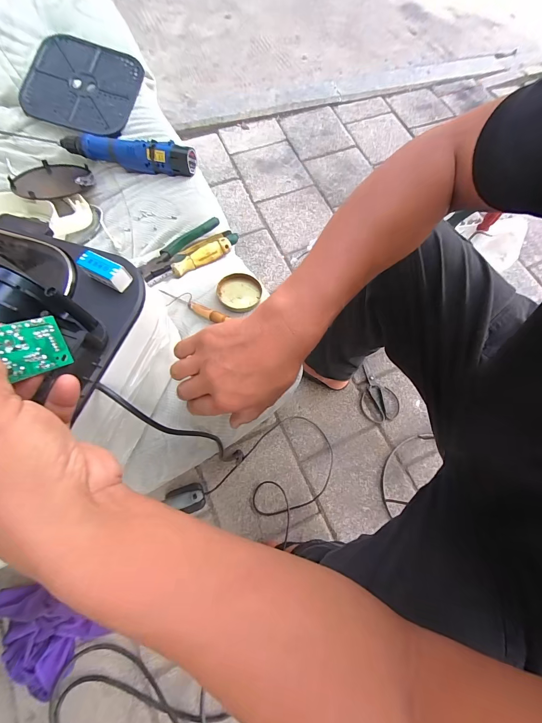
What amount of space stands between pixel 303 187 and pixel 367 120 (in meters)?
0.462

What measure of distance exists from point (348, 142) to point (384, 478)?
1.223 metres

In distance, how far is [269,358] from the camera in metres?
0.290

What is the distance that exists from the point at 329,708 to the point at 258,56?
182.9cm

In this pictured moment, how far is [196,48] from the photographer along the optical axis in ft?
4.231

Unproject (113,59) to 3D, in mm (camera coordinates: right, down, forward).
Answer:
(-339, -645, 669)

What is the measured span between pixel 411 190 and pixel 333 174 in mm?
1027

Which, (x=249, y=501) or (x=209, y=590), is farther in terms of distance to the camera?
(x=249, y=501)

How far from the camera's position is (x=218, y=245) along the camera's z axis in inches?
19.65

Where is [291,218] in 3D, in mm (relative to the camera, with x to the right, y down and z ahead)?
(72, -497, 1076)

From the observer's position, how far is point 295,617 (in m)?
0.181

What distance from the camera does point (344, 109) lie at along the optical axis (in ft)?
4.093

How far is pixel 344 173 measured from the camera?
1.151 meters

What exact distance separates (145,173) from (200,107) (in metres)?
0.787

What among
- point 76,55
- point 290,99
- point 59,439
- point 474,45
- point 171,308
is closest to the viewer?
point 59,439

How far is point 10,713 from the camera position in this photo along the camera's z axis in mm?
605

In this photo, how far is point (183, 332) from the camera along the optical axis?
0.453m

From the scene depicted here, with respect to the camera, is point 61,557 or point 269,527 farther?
point 269,527

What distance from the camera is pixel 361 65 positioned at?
135.8 centimetres

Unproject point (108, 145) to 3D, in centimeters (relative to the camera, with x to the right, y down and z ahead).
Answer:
(-31.8, -42.0, 60.5)

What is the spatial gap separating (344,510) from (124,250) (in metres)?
0.772

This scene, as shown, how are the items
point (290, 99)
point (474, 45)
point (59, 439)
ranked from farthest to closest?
point (474, 45)
point (290, 99)
point (59, 439)

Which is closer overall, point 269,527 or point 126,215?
point 126,215
